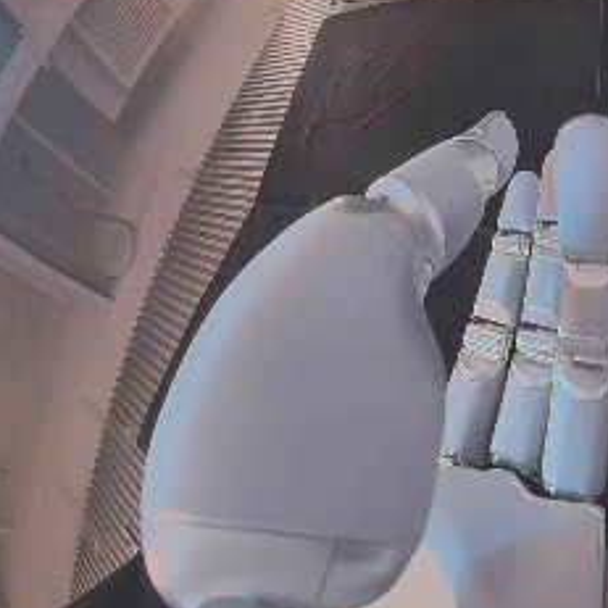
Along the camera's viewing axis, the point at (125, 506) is 115.3 cm out.
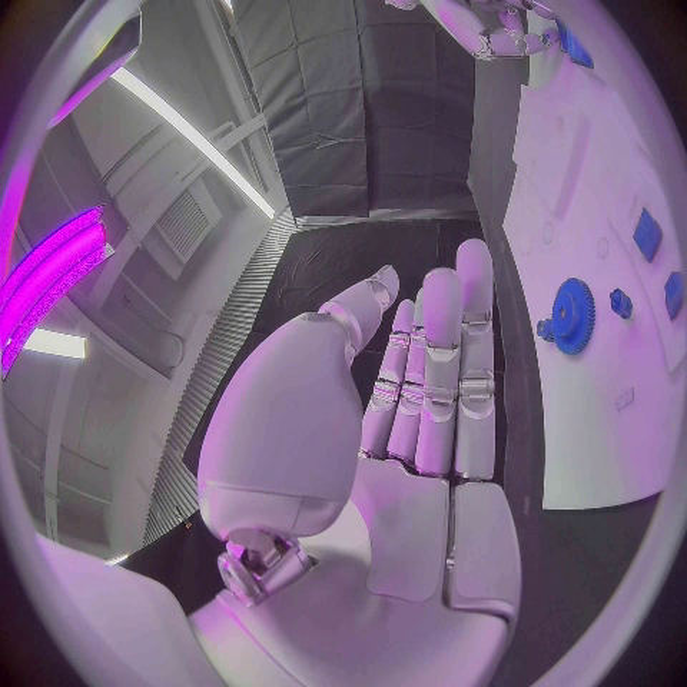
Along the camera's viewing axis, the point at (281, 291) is 112.9 cm out.
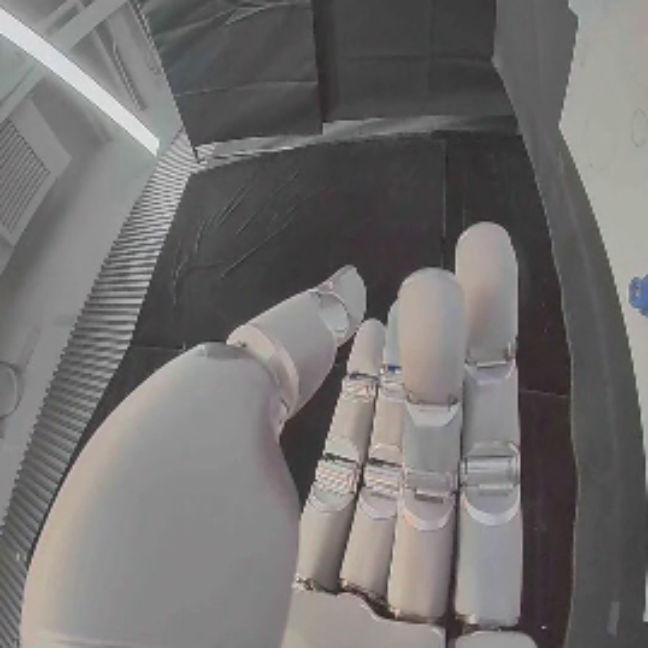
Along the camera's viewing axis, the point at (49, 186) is 137.0 cm out.
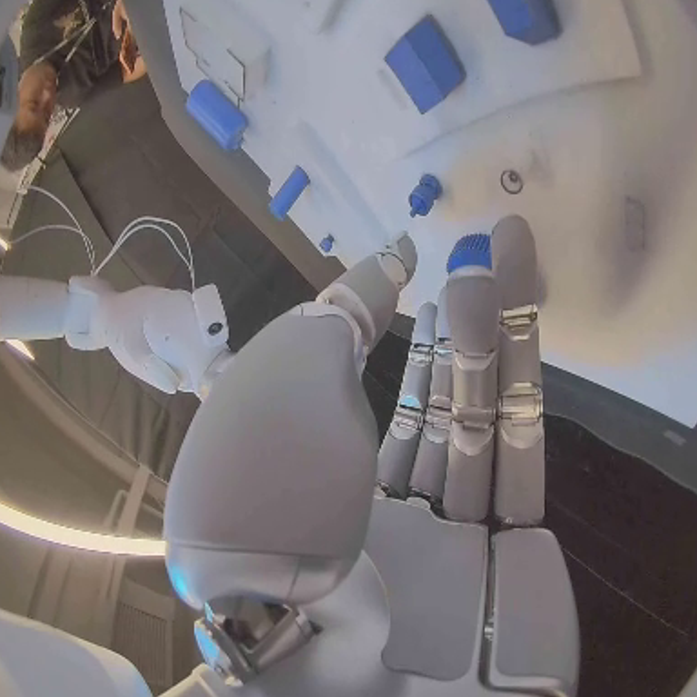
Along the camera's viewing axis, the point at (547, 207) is 8.2 cm out.
